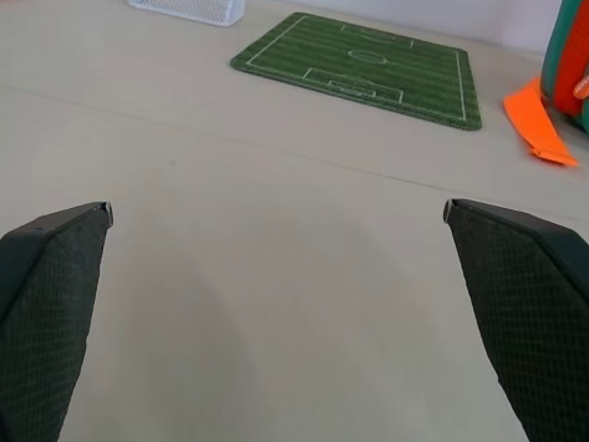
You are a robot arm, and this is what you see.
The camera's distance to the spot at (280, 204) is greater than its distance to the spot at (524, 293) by 15.0 cm.
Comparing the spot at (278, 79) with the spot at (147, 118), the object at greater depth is the spot at (278, 79).
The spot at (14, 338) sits 6.0 cm from the camera.
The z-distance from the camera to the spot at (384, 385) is 15.5 cm.
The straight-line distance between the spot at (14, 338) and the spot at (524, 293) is 7.3 cm.
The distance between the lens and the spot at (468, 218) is 9.7 cm.
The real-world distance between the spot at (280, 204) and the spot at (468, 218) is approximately 13.7 cm.
